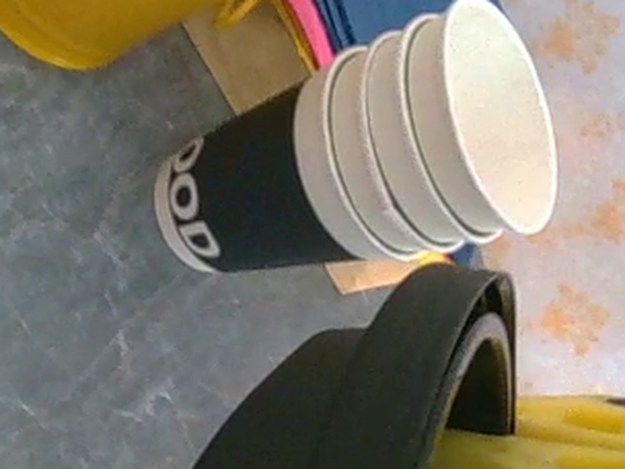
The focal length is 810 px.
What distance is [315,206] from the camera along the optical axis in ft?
1.007

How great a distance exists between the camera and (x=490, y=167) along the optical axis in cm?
28.4

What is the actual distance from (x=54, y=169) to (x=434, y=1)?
0.275m

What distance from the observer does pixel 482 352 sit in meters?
0.122

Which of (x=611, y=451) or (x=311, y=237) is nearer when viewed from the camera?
(x=611, y=451)

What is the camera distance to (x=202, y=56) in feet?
1.368

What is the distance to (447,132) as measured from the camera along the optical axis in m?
0.268

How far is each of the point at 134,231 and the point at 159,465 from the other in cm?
10.3

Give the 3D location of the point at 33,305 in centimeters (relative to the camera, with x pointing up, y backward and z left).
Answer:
(-2.8, -30.8, 10.9)

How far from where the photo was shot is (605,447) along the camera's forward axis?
12.9 centimetres

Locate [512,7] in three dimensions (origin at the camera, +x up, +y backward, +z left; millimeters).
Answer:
(175, -641, -154)

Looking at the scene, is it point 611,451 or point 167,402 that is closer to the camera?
point 611,451

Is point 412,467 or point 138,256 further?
point 138,256

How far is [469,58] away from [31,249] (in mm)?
180

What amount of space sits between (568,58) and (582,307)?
0.641ft

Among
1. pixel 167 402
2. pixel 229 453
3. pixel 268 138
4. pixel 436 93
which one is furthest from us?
pixel 167 402

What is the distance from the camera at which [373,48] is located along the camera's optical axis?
11.77 inches

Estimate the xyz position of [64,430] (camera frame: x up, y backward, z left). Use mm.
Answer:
(-77, -308, 97)

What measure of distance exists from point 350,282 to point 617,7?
306 millimetres

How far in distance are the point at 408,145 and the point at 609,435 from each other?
155mm

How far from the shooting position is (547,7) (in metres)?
0.627

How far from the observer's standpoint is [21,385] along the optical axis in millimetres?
297

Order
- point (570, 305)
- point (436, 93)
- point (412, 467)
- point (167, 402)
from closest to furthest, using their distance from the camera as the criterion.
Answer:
point (412, 467) < point (436, 93) < point (167, 402) < point (570, 305)
